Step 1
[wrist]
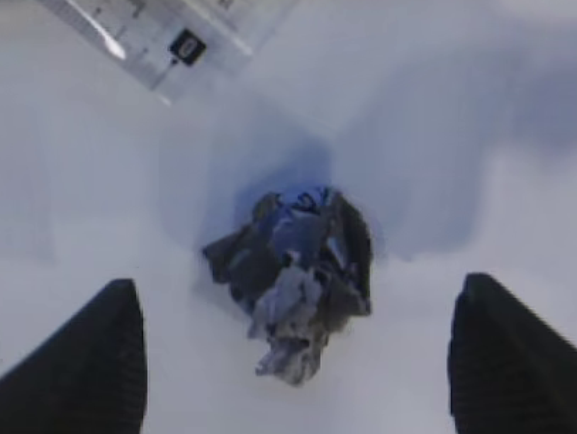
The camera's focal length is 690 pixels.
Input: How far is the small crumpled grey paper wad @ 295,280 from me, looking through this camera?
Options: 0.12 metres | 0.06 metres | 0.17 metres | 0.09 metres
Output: 0.12 metres
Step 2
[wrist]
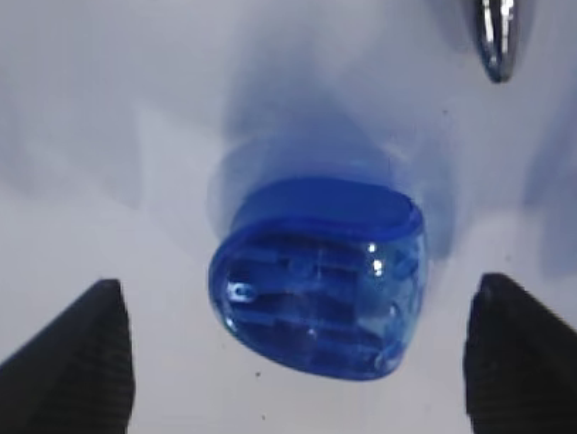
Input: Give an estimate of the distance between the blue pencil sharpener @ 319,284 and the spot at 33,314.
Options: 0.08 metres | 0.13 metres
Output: 0.08 metres
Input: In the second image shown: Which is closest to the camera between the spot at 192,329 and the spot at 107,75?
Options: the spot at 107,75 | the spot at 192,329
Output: the spot at 107,75
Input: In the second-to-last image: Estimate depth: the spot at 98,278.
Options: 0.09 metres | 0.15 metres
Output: 0.15 metres
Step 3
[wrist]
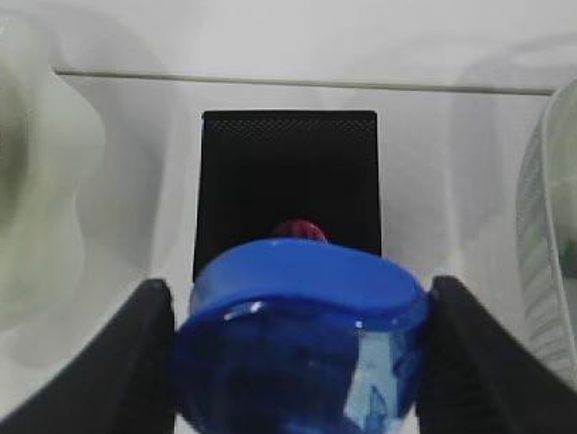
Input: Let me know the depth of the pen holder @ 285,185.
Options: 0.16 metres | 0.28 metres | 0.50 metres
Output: 0.28 metres
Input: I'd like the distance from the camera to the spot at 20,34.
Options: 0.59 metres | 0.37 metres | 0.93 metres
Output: 0.37 metres
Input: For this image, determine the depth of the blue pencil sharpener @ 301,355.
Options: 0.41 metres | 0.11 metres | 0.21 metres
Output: 0.11 metres
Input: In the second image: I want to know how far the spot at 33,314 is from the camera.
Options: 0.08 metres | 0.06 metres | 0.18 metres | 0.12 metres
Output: 0.18 metres
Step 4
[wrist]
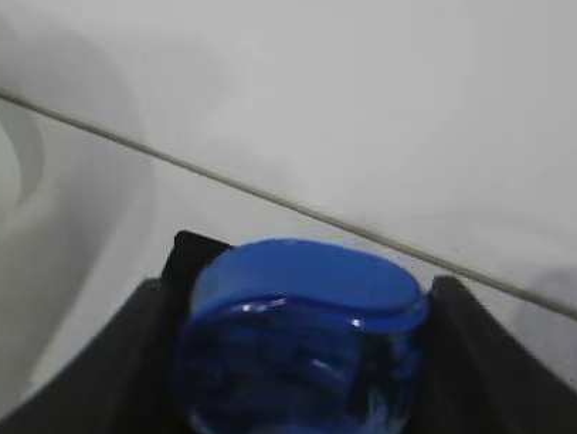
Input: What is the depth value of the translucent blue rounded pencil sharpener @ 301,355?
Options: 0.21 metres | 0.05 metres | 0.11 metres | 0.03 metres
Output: 0.11 metres
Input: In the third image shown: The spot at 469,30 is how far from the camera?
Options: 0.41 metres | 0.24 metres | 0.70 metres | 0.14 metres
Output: 0.41 metres
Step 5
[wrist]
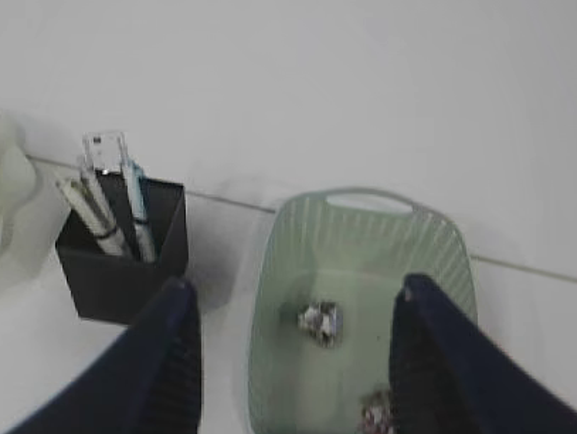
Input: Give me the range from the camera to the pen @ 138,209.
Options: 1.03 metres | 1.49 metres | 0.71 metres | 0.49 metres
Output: 0.49 metres
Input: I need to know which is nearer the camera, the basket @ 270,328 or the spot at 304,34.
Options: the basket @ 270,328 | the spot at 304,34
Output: the basket @ 270,328
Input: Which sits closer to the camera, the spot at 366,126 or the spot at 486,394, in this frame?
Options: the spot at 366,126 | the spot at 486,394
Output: the spot at 486,394
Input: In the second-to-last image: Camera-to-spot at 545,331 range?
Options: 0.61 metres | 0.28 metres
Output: 0.28 metres
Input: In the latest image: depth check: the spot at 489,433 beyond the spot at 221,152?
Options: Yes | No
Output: No
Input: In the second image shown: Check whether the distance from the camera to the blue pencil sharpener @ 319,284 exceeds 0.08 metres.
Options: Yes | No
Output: Yes
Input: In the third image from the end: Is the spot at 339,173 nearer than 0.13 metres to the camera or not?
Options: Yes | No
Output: No
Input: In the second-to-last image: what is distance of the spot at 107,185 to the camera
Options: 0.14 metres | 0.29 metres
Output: 0.29 metres
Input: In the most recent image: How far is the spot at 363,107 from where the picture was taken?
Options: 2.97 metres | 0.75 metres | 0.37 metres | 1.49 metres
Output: 0.75 metres
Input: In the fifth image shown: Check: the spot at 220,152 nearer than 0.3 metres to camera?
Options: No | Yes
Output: No
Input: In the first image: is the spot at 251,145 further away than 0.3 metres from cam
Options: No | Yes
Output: No
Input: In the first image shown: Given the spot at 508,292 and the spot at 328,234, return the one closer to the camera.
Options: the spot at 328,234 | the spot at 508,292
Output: the spot at 508,292
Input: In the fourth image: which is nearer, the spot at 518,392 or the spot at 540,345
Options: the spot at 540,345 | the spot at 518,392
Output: the spot at 518,392
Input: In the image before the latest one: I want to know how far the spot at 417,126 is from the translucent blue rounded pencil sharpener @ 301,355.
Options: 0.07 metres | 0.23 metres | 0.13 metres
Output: 0.23 metres
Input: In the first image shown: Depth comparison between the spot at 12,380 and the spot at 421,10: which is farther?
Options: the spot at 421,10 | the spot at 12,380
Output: the spot at 421,10
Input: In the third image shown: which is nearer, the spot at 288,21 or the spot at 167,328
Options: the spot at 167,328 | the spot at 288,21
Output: the spot at 167,328
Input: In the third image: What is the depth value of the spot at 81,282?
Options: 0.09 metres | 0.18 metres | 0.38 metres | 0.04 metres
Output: 0.38 metres
